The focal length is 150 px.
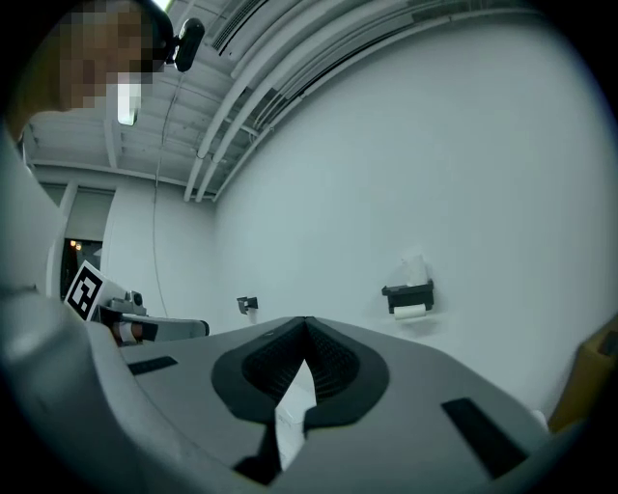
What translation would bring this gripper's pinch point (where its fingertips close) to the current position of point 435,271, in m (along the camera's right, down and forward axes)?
(0.496, 0.056, 0.345)

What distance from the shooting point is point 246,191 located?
1527 millimetres

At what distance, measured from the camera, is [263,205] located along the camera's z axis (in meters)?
1.25

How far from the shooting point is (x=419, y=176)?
0.51m

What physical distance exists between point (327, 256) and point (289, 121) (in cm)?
136.1

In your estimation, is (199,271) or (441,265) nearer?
(441,265)

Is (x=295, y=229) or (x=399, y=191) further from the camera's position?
(x=295, y=229)

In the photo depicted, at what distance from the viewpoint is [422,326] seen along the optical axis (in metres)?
0.45

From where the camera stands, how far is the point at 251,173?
1.52 meters

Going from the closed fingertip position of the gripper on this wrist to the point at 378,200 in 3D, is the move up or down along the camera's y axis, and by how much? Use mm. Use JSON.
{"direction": "up", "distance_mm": 254}

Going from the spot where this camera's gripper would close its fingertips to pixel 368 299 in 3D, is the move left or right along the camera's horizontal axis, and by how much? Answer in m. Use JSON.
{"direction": "right", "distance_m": 0.278}

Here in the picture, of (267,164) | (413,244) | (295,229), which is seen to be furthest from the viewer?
(267,164)

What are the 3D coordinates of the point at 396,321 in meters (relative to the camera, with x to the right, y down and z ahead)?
(0.371, 0.334, 0.520)

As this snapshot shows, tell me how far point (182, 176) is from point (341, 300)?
2997 millimetres

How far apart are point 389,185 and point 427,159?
0.701ft

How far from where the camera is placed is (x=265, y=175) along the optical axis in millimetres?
1304

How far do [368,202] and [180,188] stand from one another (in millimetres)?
2969

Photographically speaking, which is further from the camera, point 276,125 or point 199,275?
point 199,275

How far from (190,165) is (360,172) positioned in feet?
8.43

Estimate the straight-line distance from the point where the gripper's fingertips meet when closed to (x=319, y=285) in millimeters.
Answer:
716

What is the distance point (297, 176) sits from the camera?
3.263 feet

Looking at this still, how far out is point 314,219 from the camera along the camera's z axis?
862 mm

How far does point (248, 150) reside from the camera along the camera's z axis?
1.44 m

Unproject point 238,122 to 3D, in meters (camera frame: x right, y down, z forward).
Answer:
(-0.687, -1.176, 1.085)

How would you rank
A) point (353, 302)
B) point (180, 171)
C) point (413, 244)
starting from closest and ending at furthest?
point (413, 244) → point (353, 302) → point (180, 171)

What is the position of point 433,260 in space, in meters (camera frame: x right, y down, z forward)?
(0.481, 0.069, 0.463)

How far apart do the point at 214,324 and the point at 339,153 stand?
2.56 meters
